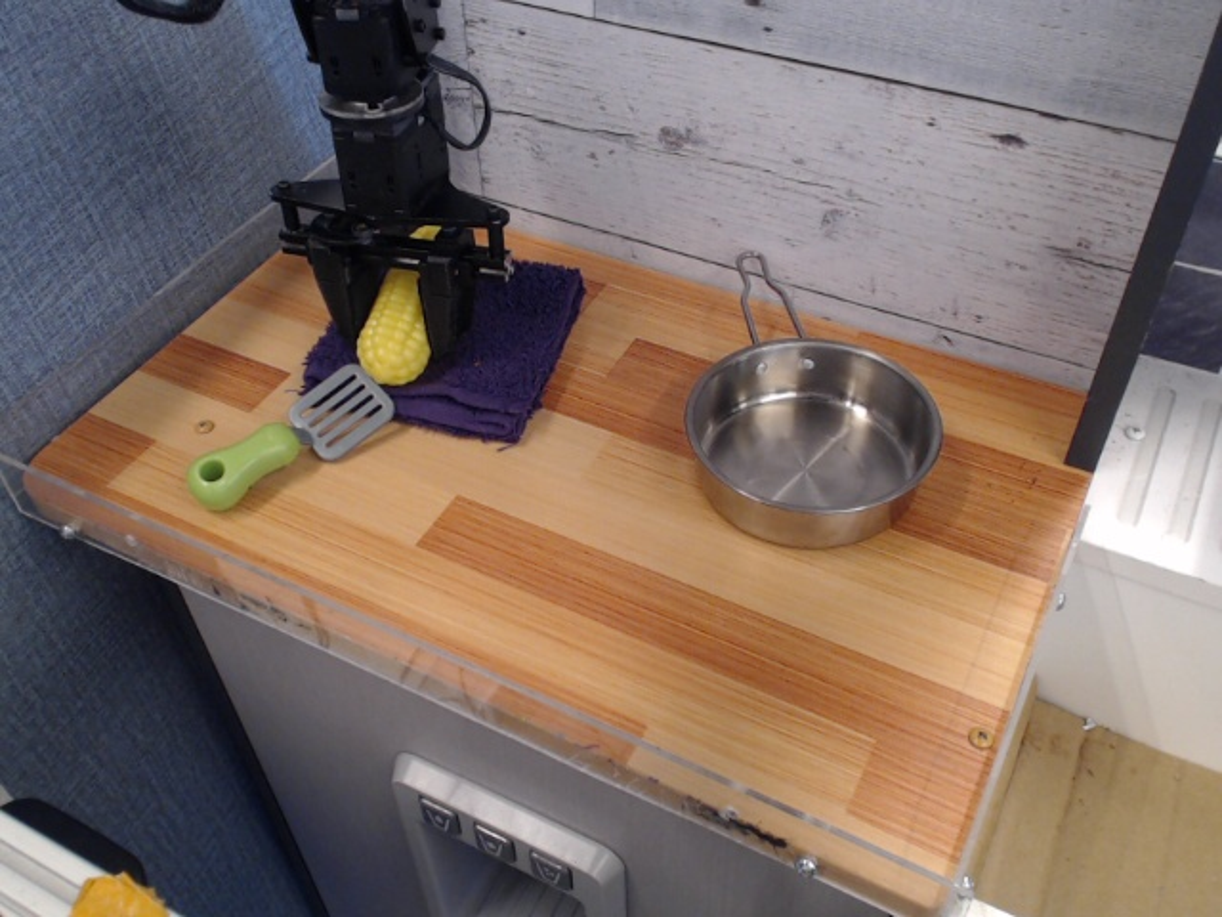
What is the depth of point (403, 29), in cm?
42.6
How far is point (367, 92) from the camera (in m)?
0.43
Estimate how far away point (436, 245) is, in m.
0.48
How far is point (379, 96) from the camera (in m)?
0.43
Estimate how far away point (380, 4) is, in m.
0.42
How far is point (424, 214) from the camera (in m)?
0.46
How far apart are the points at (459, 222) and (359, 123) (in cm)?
5.4
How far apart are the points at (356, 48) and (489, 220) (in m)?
0.08
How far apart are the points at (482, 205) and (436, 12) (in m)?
0.07
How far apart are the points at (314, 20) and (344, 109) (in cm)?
3.3
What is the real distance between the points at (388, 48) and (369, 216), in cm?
6.9
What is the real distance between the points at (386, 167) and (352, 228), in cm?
5.1
